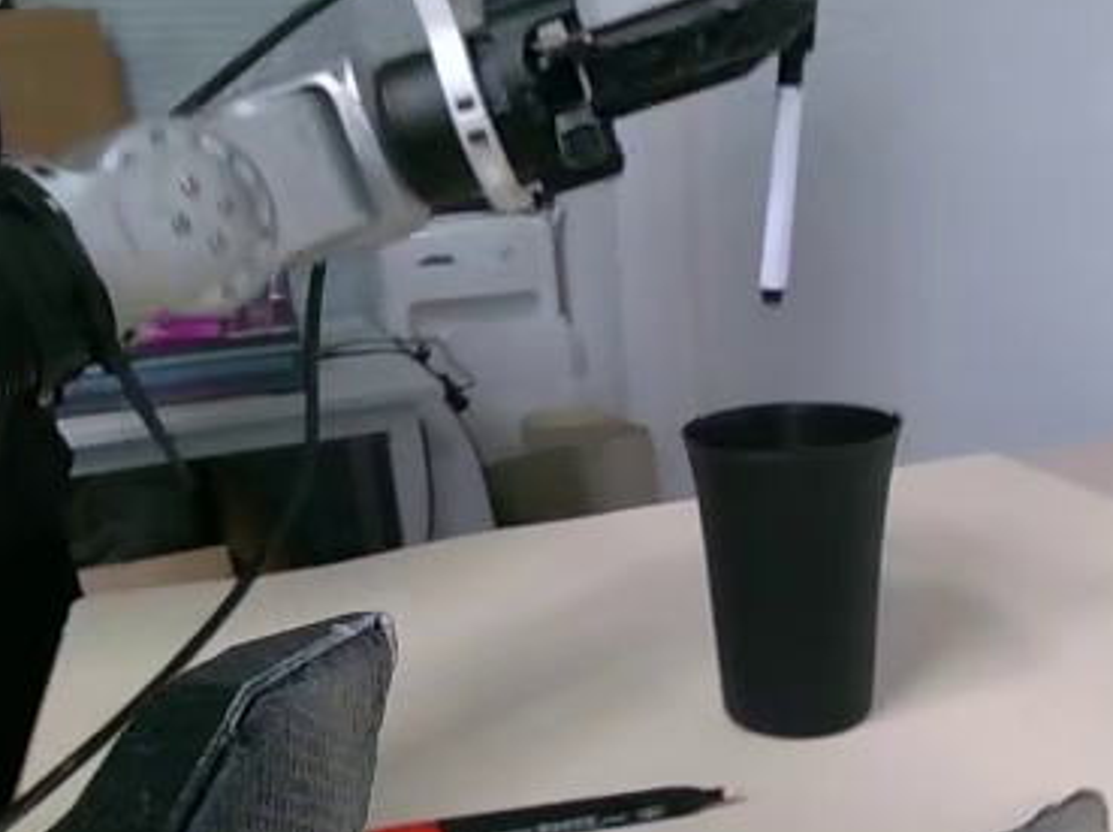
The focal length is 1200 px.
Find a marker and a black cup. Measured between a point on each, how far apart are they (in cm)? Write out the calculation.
Marker: pixel (622, 812), depth ~ 40.2 cm
Black cup: pixel (797, 670), depth ~ 44.1 cm
Difference in the image plane ~ 7.7 cm
Depth difference = 44.1 - 40.2 = 3.9 cm
Distance = sqrt(difference in the image plane**2 + depth difference**2) = sqrt(7.7**2 + 3.9**2) = 8.6 cm
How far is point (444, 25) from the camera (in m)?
0.369
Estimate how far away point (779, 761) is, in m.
0.436
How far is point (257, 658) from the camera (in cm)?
8.3
